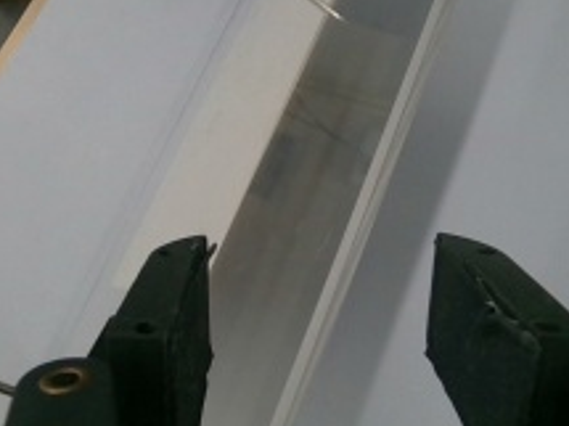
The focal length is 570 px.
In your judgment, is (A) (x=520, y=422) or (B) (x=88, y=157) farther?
(B) (x=88, y=157)

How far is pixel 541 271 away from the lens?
0.759 feet

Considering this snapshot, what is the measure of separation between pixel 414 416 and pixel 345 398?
29mm

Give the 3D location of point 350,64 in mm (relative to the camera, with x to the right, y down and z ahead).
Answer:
(36, -81, 322)

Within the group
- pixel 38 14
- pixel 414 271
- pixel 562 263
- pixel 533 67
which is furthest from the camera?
pixel 38 14

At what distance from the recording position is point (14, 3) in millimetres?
1838

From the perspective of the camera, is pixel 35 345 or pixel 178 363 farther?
pixel 35 345

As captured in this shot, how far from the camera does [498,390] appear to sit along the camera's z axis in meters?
0.08

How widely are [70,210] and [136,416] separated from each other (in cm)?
31.0

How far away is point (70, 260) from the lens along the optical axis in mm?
339

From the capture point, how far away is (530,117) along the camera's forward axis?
10.44 inches

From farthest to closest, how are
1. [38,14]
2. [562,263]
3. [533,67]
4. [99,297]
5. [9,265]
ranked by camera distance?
[38,14], [9,265], [99,297], [533,67], [562,263]

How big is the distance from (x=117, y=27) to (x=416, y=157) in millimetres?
271

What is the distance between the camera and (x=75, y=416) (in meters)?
0.06

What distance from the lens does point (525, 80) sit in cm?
27.5

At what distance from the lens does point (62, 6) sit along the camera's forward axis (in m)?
0.48

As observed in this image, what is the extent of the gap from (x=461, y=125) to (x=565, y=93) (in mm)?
45

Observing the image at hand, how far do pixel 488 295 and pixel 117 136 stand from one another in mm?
329

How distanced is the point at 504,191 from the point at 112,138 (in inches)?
9.65

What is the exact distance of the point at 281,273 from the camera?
0.902 ft

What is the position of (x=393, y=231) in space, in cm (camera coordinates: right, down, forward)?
(4.9, 0.9, 26.4)

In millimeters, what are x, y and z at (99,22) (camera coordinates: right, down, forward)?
(-145, -148, 448)

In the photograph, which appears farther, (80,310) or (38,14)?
(38,14)
